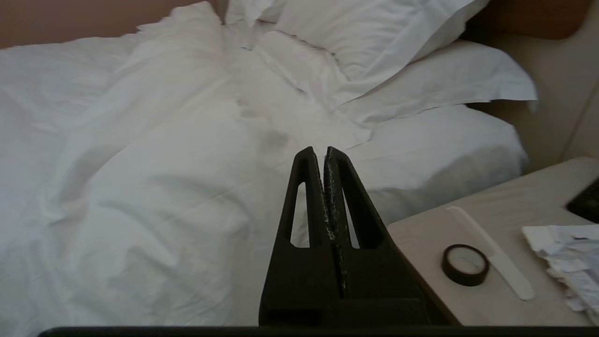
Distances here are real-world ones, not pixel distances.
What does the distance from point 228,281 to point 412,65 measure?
525 mm

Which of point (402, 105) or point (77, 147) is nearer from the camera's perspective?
point (77, 147)

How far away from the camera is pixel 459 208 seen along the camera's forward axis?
50.3 centimetres

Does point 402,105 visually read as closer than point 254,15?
Yes

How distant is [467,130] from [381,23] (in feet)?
0.871

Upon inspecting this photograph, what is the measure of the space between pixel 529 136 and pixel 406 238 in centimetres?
46.4

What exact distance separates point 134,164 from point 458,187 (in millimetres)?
533

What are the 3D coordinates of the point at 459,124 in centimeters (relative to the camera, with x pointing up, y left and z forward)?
(9.1, -31.7, 59.5)

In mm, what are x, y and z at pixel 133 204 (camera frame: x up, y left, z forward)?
(-38, 188, 338)

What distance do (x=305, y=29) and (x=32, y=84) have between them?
2.548 ft

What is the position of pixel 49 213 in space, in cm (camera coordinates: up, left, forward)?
(-4.6, 26.8, 32.0)

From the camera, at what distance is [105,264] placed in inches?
12.31

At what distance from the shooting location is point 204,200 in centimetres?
35.4

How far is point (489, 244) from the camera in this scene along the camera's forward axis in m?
0.441

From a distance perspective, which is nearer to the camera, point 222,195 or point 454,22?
point 222,195

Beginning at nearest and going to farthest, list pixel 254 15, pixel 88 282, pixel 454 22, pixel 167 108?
pixel 88 282, pixel 167 108, pixel 454 22, pixel 254 15

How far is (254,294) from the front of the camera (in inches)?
15.14

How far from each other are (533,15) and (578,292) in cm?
51.8

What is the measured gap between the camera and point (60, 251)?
30.5 centimetres

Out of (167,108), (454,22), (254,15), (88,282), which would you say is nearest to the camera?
(88,282)

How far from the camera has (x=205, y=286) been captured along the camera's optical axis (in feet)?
1.124

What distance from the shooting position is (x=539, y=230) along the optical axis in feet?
1.431

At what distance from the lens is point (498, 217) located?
482mm
